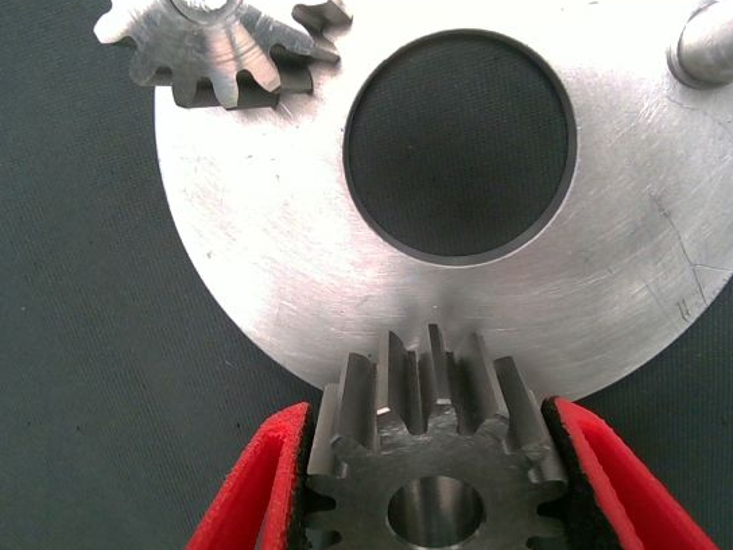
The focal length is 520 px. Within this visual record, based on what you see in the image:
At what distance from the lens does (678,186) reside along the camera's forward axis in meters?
0.111

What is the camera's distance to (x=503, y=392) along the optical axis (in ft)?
0.292

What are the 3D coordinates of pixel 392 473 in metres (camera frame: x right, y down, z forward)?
(0.004, 0.030, 0.078)

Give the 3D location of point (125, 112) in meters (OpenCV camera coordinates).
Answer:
(-0.057, -0.038, 0.125)

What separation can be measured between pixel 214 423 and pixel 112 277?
0.164 feet

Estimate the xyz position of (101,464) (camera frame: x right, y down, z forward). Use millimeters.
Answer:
(-82, 59, 160)

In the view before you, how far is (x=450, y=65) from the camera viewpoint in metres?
0.113

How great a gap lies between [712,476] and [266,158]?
0.146 m

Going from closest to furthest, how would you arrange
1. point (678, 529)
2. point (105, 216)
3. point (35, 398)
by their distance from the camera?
point (678, 529), point (105, 216), point (35, 398)

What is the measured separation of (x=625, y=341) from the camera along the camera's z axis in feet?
0.401

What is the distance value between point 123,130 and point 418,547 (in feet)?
0.369

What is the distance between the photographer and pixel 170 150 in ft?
0.398

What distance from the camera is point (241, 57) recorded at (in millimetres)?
89

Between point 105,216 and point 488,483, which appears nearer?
point 488,483

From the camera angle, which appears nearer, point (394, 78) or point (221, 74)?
point (221, 74)

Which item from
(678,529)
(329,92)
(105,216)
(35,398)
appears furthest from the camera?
(35,398)

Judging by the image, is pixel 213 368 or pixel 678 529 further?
pixel 213 368

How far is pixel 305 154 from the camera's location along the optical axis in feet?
0.387

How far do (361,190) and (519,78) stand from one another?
42mm

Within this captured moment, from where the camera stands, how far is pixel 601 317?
4.77 inches

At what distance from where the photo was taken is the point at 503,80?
4.43 inches

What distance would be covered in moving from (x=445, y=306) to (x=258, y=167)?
0.178 ft

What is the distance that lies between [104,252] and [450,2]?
0.340 feet
